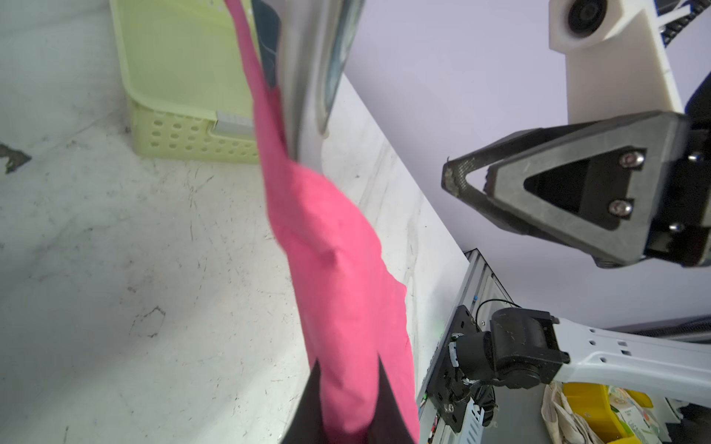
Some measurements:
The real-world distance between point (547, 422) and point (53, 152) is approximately 82.1 centimeters.
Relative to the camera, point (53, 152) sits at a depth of 21.8 centimeters.
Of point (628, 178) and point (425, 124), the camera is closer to point (628, 178).
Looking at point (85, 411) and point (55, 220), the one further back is point (55, 220).
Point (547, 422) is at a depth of 48.7 centimeters.
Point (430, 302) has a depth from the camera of 45.0 centimeters.
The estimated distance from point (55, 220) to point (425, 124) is 62.7 centimeters.
